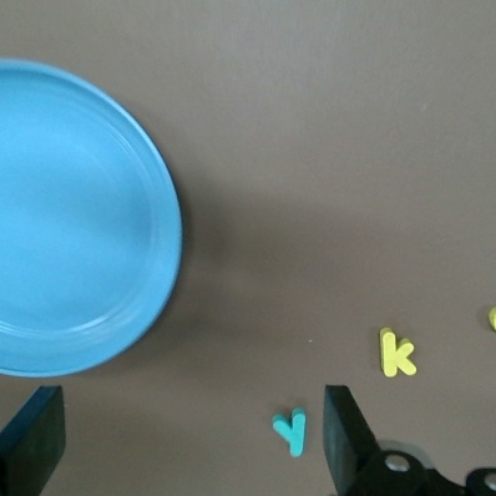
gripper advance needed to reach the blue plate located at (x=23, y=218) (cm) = 15.2
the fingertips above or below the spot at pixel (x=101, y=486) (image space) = above
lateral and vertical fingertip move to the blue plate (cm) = left by 12.0, up by 4.8
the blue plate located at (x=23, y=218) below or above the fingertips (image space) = above
